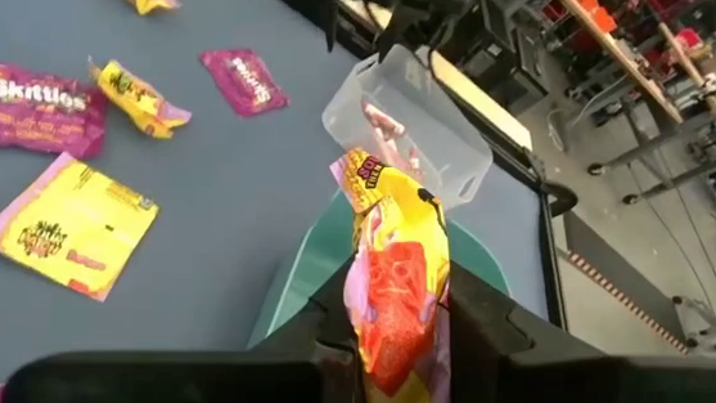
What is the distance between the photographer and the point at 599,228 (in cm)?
298.1

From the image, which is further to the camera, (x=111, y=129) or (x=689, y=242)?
(x=689, y=242)

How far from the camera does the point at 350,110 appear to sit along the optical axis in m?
0.473

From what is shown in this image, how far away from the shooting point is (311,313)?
7.0 centimetres

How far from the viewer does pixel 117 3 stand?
1.291 feet

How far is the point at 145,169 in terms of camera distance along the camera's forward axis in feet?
1.114

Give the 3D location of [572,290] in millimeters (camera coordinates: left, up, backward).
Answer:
(-1233, -509, -2381)

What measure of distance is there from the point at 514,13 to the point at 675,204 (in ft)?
9.012

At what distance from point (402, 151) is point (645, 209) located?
13.617 ft

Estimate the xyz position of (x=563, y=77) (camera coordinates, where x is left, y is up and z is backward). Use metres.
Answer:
(-1.997, 1.197, -3.982)

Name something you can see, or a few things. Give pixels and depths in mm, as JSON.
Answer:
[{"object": "yellow packet", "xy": [393, 268], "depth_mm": 84}]

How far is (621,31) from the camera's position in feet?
9.398

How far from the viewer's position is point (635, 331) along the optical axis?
261.5cm

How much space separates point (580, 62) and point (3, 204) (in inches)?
186.39

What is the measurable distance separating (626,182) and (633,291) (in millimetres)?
1355

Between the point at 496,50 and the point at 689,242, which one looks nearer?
the point at 496,50

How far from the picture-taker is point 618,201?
11.331 ft

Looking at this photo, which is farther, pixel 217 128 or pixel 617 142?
pixel 617 142
